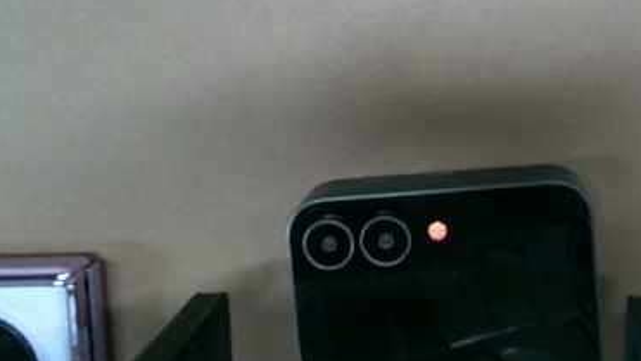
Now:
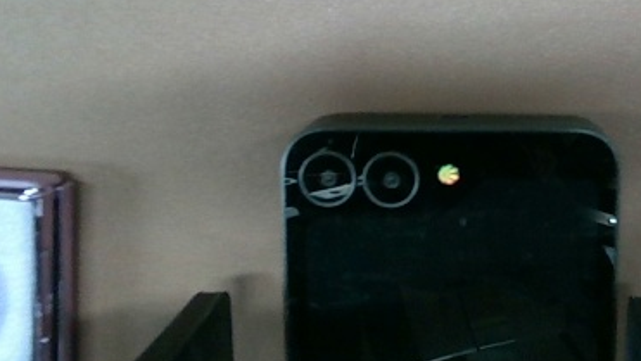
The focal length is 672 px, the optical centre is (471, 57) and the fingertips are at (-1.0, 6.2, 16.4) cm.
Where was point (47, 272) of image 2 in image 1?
[83, 349]
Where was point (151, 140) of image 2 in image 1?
[168, 217]
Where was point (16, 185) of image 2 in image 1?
[49, 271]
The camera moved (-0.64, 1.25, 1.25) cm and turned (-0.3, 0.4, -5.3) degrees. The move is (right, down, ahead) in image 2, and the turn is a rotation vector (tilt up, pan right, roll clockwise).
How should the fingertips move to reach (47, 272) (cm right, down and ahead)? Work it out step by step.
Same point in image 1: (83, 349)
Lens distortion: small
Without the rotation = (83, 349) rotated by (0.3, -0.4, 5.3) degrees = (52, 309)
Shift in y = 309 - 272 = 37 px
Pixels from centre = 309 - 57 = 252 px
Depth = (focal length * move down - pixels from centre * move ahead) / shift = (672 * 1.25 - 252 * 1.25) / 37 = (840 - 315) / 37 = 525 / 37 = 14.2 cm
Right of the camera: about -9.1 cm
Down from the camera: about 4.6 cm
Offset = (right, down, depth) - fingertips = (-9.1, 4.6, 14.2) - (-1.0, 6.2, 16.4) = (-8.1, -1.6, -2.2) cm
Between the fingers? no
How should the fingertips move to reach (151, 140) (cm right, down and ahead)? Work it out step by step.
Same point in image 1: (168, 217)
Lens distortion: small
Without the rotation = (168, 217) rotated by (0.3, -0.4, 5.3) degrees = (149, 185)
Shift in y = 185 - 140 = 45 px
Pixels from centre = 185 - 57 = 128 px
Depth = (focal length * move down - pixels from centre * move ahead) / shift = (672 * 1.25 - 128 * 1.25) / 45 = (840 - 160) / 45 = 680 / 45 = 15.1 cm
Right of the camera = (x - centre x) * depth / focal length = (151 - 471) * 15.1 / 672 = -7.2 cm
Down from the camera = (y - centre y) * depth / focal length = (140 - 57) * 15.1 / 672 = 1.9 cm
Offset = (right, down, depth) - fingertips = (-7.2, 1.9, 15.1) - (-1.0, 6.2, 16.4) = (-6.2, -4.3, -1.3) cm
Between the fingers? no
